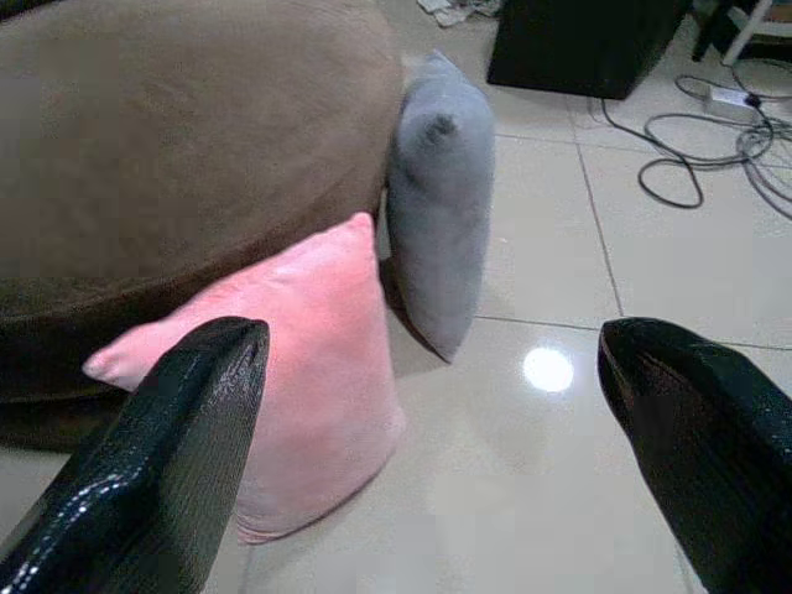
Can you confirm whether the small grey pillow at (441, 166) is narrower than 20 centimeters? Answer in JSON.

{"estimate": true}

how far and which way, in camera directions (left/right, up/down, forward/back), is the pink pillow at (331, 420) from the small grey pillow at (441, 166)? I need it in cm. No need to be exact. Use signs: + is right and down and forward. Answer in JSON.

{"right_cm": -12, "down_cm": 28, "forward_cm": -9}

